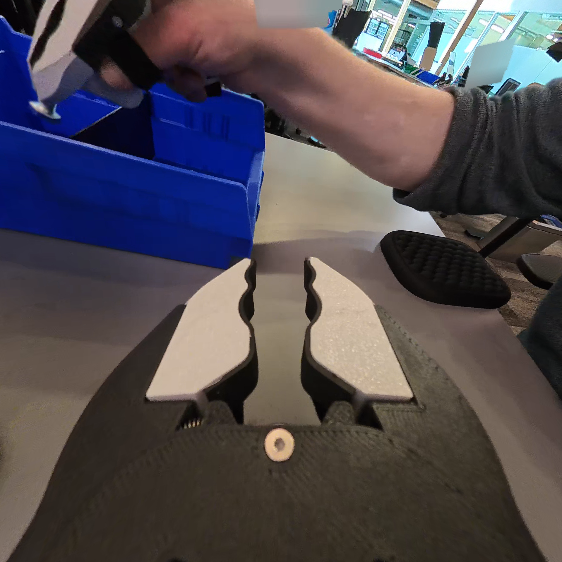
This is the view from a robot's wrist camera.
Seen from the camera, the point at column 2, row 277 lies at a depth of 180 millimetres.
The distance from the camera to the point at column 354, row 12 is 1525 millimetres.
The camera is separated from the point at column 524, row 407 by 230 millimetres.
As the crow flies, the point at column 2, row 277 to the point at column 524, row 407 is 470 millimetres.
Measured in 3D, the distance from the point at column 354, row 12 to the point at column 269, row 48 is 2094 millimetres.
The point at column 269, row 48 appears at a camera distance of 196 millimetres.
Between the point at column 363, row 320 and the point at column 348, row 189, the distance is 418 millimetres.
